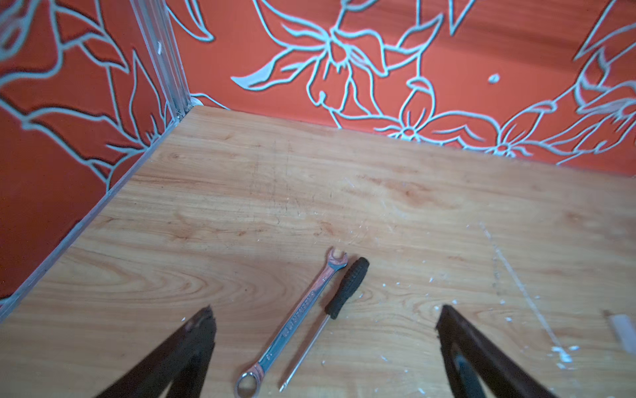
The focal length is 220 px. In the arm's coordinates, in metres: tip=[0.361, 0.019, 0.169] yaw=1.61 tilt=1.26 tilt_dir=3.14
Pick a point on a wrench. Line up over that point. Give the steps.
Wrench: at (257, 370)
Spot straight below the gripper: (299, 381)
Error right in the image ≈ -0.039 m
Error up in the image ≈ 0.007 m
Image right, in the arm's axes = (cos(yaw), sin(yaw)) = (cos(1.61), sin(1.61)) = (-0.039, 0.999)
Image up, in the arm's axes = (-sin(yaw), cos(yaw)) = (-0.999, -0.039)
Move = error right × image right + error up × image up = -0.039 × (-0.039, 0.999) + 0.007 × (-0.999, -0.039) = (-0.005, -0.039) m
Target = tip + move = (0.361, 0.019) + (-0.005, -0.039) = (0.356, -0.020) m
Length of the move = √((-0.005)² + (-0.039)²) = 0.039 m
Already lined up (within 0.02 m)? 0.039 ≥ 0.02, so no
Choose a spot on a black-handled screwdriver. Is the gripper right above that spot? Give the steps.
Black-handled screwdriver: at (356, 272)
Spot straight below the gripper: (299, 381)
Error right in the image ≈ 0.059 m
Error up in the image ≈ 0.092 m
Image right, in the arm's axes = (cos(yaw), sin(yaw)) = (cos(1.61), sin(1.61)) = (-0.039, 0.999)
Image up, in the arm's axes = (-sin(yaw), cos(yaw)) = (-0.999, -0.039)
Move = error right × image right + error up × image up = 0.059 × (-0.039, 0.999) + 0.092 × (-0.999, -0.039) = (-0.094, 0.055) m
Target = tip + move = (0.361, 0.019) + (-0.094, 0.055) = (0.267, 0.074) m
Length of the move = √((-0.094)² + 0.055²) = 0.109 m
Lined up (within 0.02 m)? 0.109 ≥ 0.02, so no
